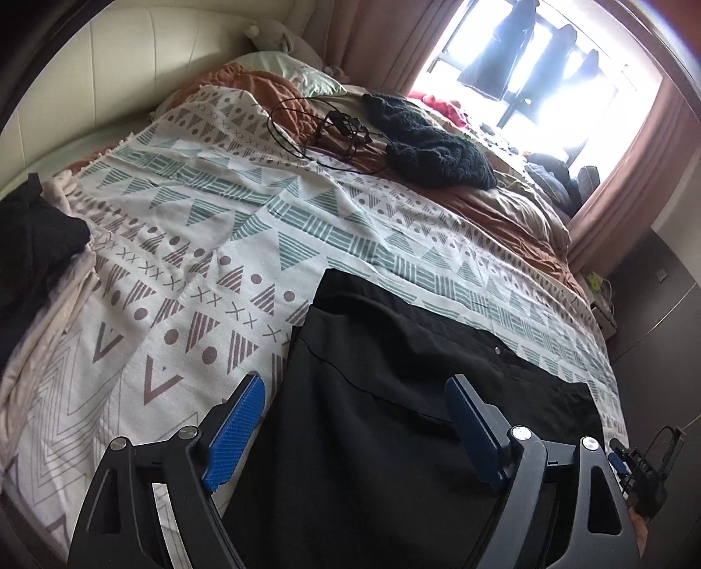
farther object (the black garment @ <386, 393> | the patterned bedspread @ <210, 245>)	patterned bedspread
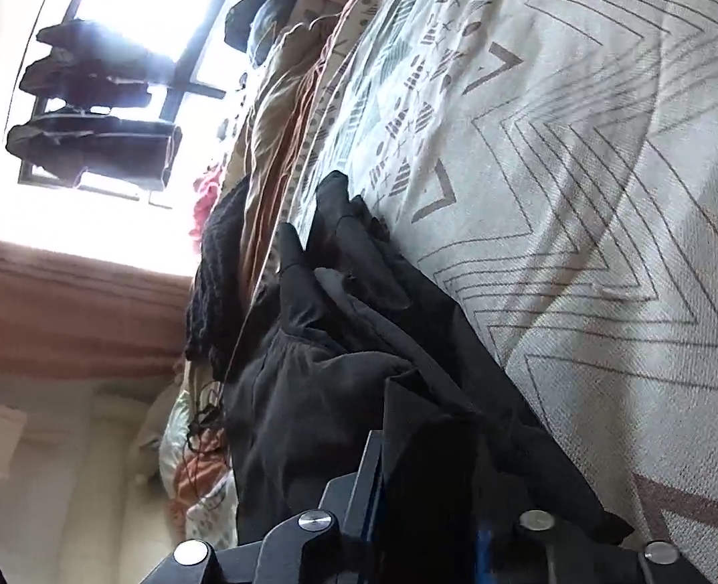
farther object (the spot at pixel <671, 98> | the spot at pixel <448, 212>)	spot at pixel <448, 212>
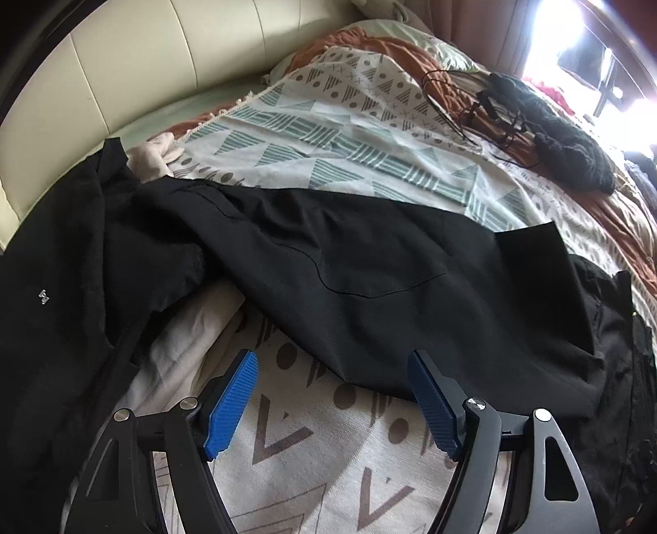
farther object (the spot at pixel <119, 254> | the spot at pixel <241, 158>)	spot at pixel <241, 158>
